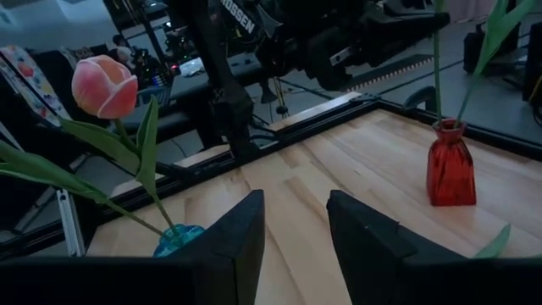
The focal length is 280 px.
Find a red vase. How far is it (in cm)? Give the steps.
Pixel: (448, 173)
Opposite edges: (449, 118), (452, 205)
Apparent size = √((452 − 449)² + (205 − 118)²) = 87 px
True size ≈ 11.5 cm
Distance from the camera = focal length × true size / apparent size = 280 × 11.5 / 87 = 37.0 cm
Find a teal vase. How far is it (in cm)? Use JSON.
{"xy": [176, 239], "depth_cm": 32.9}
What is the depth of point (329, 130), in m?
0.68
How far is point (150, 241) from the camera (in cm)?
49.5
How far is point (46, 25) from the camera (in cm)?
433.1
